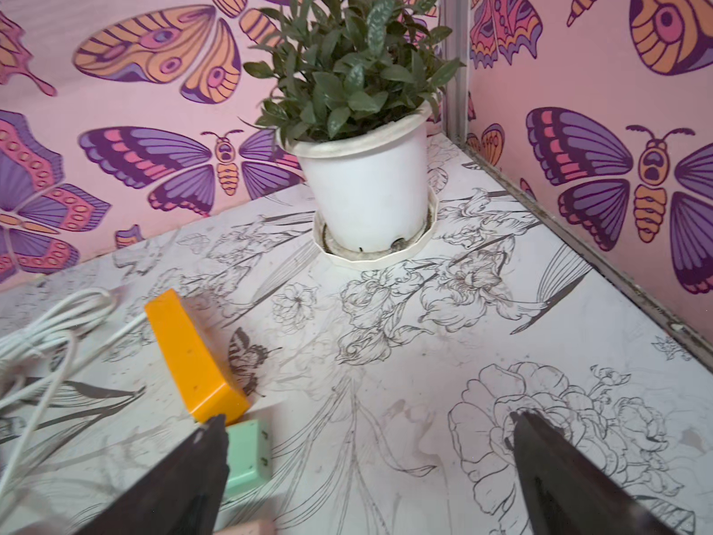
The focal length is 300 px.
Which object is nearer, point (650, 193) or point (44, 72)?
point (650, 193)

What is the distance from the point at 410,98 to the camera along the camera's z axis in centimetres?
24.7

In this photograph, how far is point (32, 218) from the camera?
0.49 meters

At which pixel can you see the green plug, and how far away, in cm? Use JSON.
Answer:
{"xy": [246, 447], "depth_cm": 22.9}

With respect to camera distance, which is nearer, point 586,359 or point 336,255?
point 586,359

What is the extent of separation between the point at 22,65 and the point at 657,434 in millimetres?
723

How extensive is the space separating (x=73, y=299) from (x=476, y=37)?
63.9 centimetres

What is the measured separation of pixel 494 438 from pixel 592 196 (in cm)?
26.6

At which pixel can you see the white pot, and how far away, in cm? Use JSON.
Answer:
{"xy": [368, 195], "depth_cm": 30.6}

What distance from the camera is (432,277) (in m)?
0.32

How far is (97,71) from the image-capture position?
0.40 metres

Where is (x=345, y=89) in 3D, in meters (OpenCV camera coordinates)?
(-0.008, -0.121, 0.218)

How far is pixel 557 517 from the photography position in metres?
0.08

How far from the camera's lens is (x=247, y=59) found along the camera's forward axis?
43.2 centimetres

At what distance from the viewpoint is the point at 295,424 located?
0.26 metres

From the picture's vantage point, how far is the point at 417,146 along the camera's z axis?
11.36 inches

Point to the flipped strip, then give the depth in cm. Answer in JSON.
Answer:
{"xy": [192, 356], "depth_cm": 26.8}

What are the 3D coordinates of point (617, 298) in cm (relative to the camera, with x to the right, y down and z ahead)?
(23.0, 2.5, 25.2)

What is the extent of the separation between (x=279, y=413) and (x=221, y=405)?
0.05 m

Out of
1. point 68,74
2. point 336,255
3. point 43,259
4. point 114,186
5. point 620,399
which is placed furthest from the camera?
point 43,259
